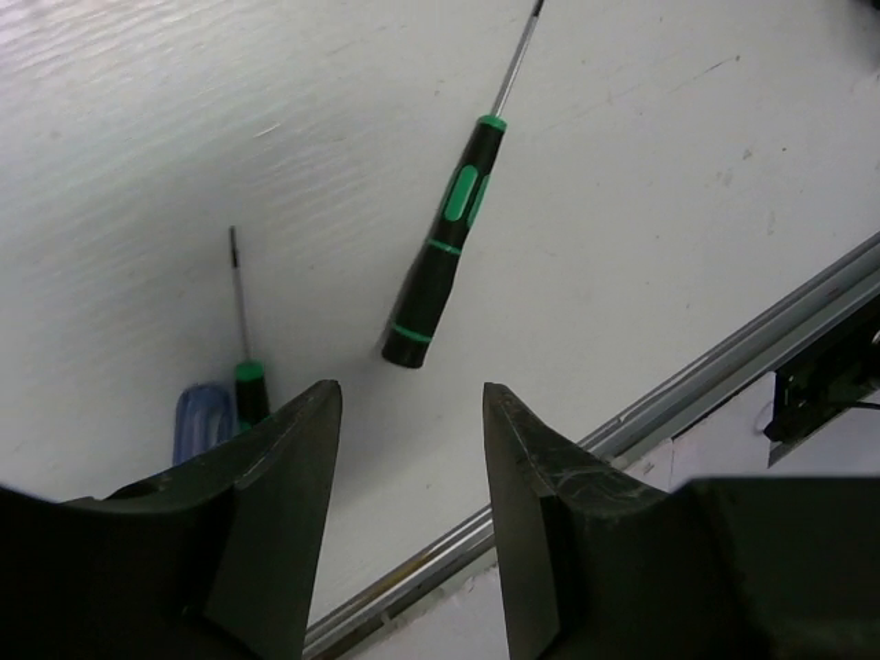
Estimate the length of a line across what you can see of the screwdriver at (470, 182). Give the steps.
True size ≈ 1.4 cm
Endpoints: (452, 176), (486, 188)
Apparent size = sqrt((486 - 452)^2 + (188 - 176)^2) = 36 px
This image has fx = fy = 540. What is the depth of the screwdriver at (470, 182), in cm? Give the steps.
Depth = focal length * true size / apparent size = 540 * 1.4 / 36 = 21.0 cm
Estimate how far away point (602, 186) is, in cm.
23.8
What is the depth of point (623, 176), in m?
0.241
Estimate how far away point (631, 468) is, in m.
0.321
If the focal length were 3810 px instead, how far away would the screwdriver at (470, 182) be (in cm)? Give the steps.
Depth = focal length * true size / apparent size = 3810 * 1.4 / 36 = 148.2 cm
